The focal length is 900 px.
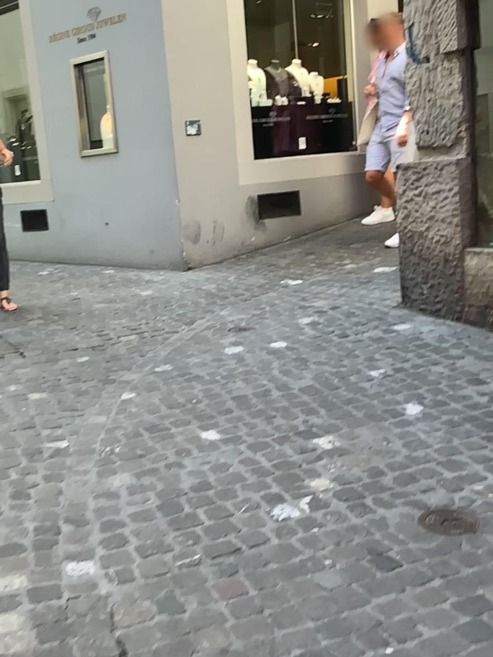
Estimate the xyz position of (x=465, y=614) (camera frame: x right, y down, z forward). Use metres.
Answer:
(0.55, 0.72, 2.29)

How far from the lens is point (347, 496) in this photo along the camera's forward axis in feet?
9.81

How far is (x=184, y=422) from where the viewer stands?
3.79 m

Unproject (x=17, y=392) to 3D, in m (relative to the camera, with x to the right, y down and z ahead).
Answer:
(-1.13, 0.31, 4.34)

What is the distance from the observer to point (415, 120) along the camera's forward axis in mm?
4859

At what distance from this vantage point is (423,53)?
4.78m

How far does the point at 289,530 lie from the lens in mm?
2783

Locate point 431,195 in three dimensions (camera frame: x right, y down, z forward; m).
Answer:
(0.99, -0.71, 4.86)

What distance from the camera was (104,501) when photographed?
3.05 metres

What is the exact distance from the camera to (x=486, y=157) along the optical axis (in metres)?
4.88

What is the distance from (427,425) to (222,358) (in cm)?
138

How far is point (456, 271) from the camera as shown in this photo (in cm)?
484

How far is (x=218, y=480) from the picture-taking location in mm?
3178
